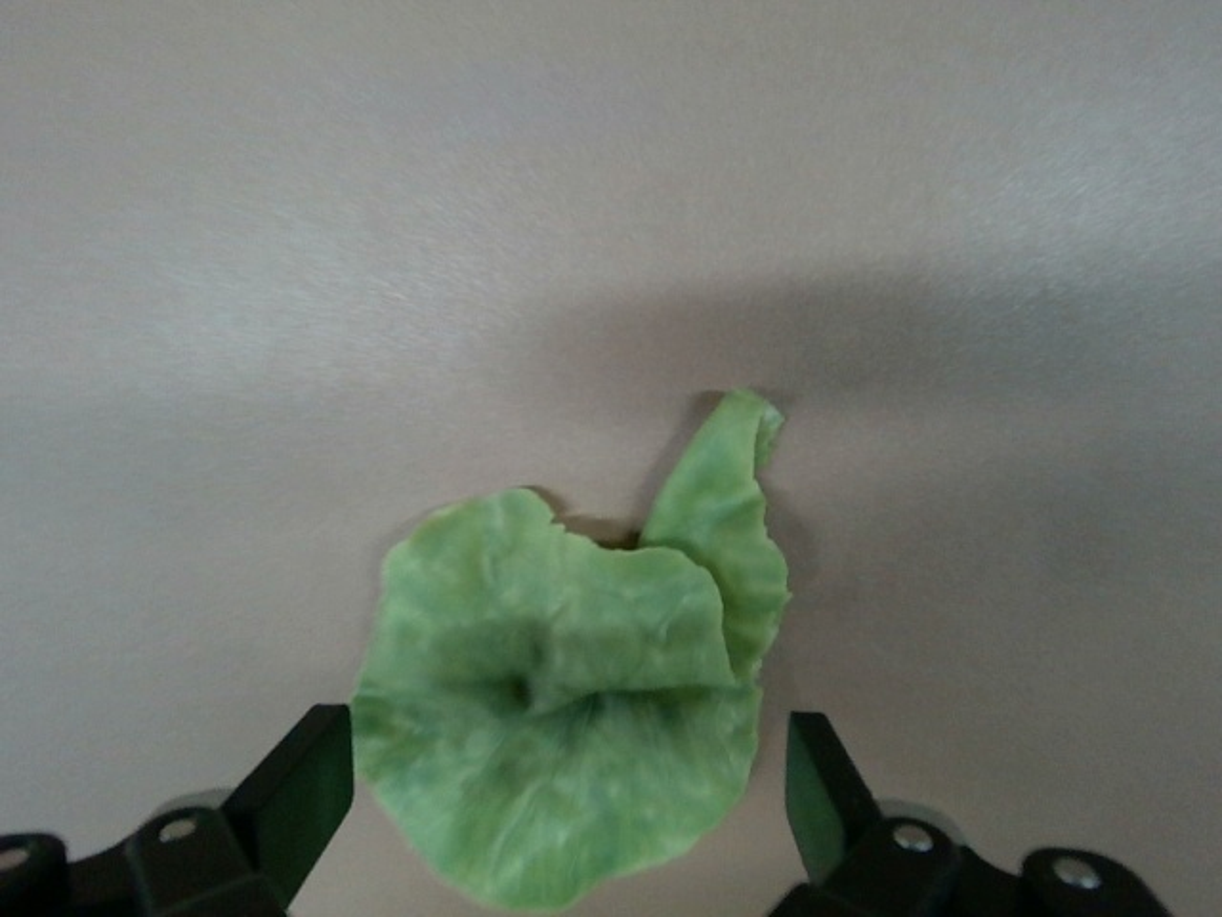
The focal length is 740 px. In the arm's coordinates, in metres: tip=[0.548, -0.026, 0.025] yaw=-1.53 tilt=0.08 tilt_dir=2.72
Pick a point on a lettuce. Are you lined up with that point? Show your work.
Lettuce: at (575, 709)
Going straight down, the gripper lands at: (579, 699)
Error right in the picture ≈ -0.002 m
Error up in the picture ≈ -0.006 m
Picture right, in the arm's axes = (cos(yaw), sin(yaw)) = (cos(-1.53), sin(-1.53)) = (0.041, -0.999)
Picture up, in the arm's axes = (-sin(yaw), cos(yaw)) = (0.999, 0.041)
Move = error right × picture right + error up × picture up = -0.002 × (0.041, -0.999) + (-0.006) × (0.999, 0.041) = (-0.006, 0.002) m
Goal = tip + move = (0.548, -0.026) + (-0.006, 0.002) = (0.542, -0.024) m
Distance to move = √((-0.006)² + 0.002²) = 0.006 m
Lined up (within 0.02 m)? 0.006 < 0.02, so yes
